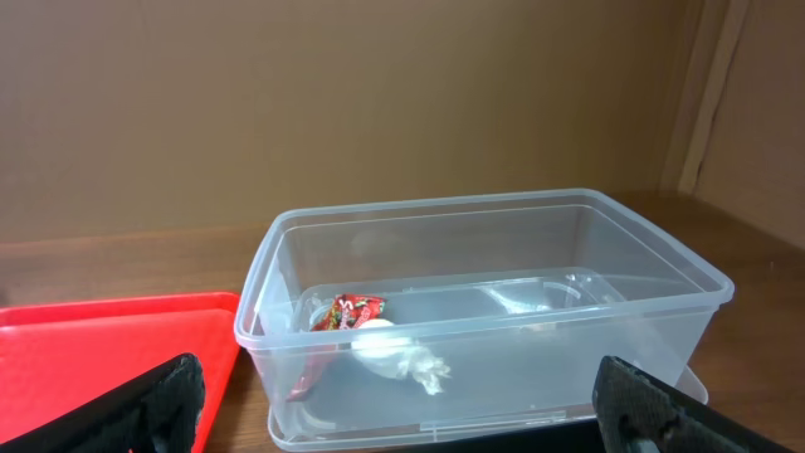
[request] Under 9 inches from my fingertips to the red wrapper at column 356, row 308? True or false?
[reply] False
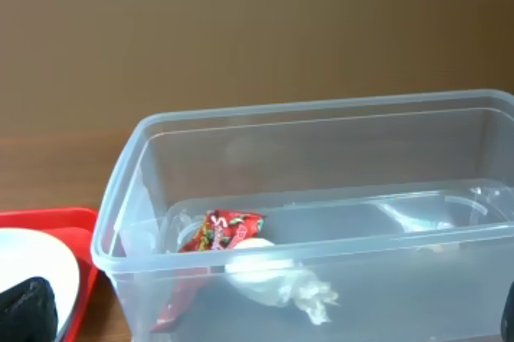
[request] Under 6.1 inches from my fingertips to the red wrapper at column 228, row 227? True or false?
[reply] False
